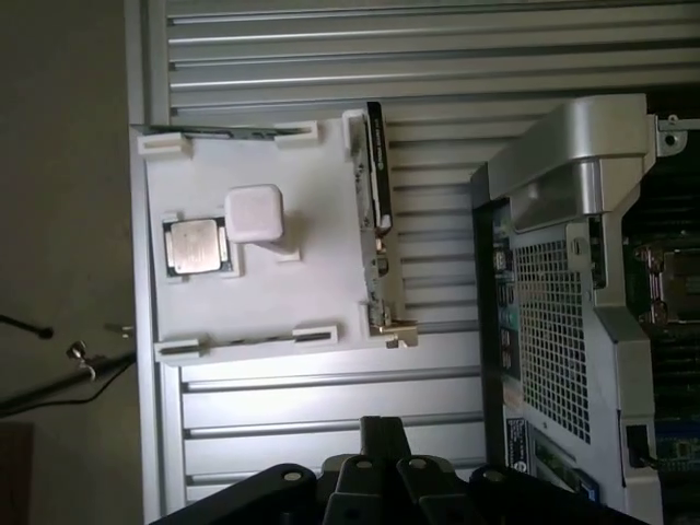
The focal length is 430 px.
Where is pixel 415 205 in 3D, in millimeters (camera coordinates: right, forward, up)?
(58, 376, 55)

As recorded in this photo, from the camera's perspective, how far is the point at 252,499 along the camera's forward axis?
89mm

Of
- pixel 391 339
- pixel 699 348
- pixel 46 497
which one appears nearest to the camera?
pixel 391 339

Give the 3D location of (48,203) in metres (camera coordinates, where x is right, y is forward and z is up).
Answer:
(-0.886, 1.255, 0.188)

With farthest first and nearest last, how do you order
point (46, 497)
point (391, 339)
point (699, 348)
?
point (46, 497) > point (699, 348) > point (391, 339)

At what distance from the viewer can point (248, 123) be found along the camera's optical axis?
37.5cm

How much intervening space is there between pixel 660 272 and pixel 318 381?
0.30 meters

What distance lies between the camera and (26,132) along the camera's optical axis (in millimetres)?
1265

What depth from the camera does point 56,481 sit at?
1.24 m

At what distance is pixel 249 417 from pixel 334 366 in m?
0.08

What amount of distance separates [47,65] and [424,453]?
60.21 inches

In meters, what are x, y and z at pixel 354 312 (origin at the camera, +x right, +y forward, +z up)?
(0.005, 0.361, -0.037)

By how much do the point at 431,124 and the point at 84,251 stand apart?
1216mm

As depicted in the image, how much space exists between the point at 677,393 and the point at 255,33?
47.3 centimetres

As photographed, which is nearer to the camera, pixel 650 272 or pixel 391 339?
pixel 391 339

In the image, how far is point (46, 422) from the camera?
1.25 metres

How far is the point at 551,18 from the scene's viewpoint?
0.38 m

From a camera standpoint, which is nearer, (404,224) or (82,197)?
(404,224)

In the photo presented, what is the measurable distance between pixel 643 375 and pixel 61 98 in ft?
5.12

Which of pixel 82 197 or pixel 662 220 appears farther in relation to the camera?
pixel 82 197

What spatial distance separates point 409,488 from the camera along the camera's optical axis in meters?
0.09

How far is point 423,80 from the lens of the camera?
0.38 m

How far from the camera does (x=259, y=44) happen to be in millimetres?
377
